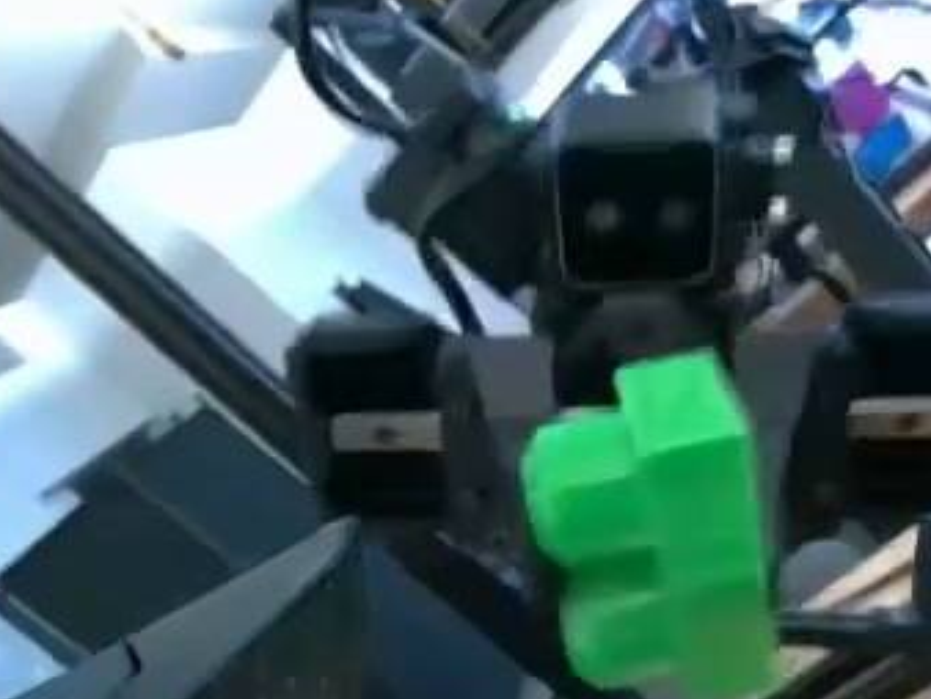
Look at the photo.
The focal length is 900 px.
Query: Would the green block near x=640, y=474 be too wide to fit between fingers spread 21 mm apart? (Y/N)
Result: Y
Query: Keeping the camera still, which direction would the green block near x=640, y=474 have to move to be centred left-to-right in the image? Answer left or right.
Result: left
